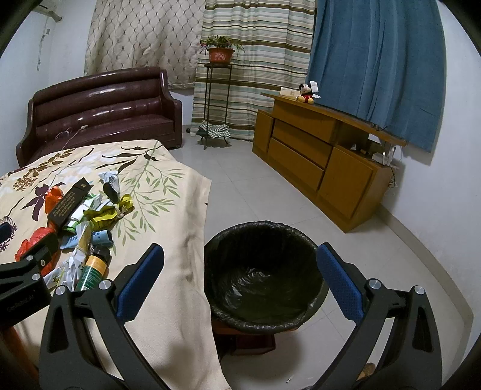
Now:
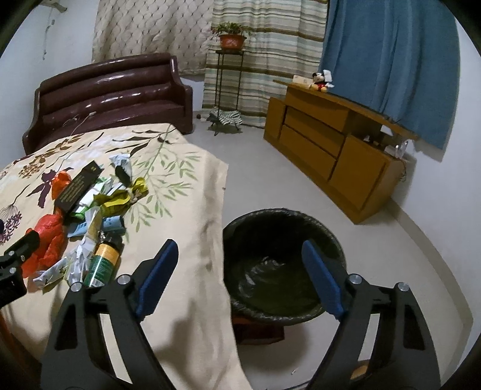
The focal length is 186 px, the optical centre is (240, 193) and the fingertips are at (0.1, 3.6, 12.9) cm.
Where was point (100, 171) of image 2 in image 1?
[89, 188]
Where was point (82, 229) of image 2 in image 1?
[74, 242]
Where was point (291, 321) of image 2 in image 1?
[274, 330]
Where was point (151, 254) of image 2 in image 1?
[134, 261]
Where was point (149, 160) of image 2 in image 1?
[136, 177]
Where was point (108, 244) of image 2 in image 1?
[96, 256]
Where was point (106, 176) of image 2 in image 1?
[95, 192]
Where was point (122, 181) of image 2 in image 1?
[110, 197]
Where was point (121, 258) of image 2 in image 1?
[108, 269]
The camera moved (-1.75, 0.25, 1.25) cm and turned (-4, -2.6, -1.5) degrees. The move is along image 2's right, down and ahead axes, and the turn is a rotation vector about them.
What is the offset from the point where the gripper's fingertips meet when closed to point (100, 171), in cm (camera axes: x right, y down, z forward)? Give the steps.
Match in image 1: (89, 188)
Lens distortion: too large to triangulate
Estimated depth ≈ 20.5 cm
Right of the camera ≈ -19.8 cm
Down from the camera ≈ -3.1 cm
From the fingertips = (right, down, depth) − fingertips = (-19.8, -3.1, 20.5) − (0.1, 3.6, 12.9) = (-19.9, -6.7, 7.6) cm
Between the fingers? no
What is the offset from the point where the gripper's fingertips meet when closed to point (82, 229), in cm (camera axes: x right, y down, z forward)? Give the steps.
Match in image 1: (74, 242)
Lens distortion: too large to triangulate
Estimated depth ≈ 15.4 cm
Right of the camera ≈ -18.3 cm
Down from the camera ≈ 4.2 cm
From the fingertips = (right, down, depth) − fingertips = (-18.3, 4.2, 15.4) − (0.1, 3.6, 12.9) = (-18.4, 0.6, 2.5) cm
Between the fingers? no
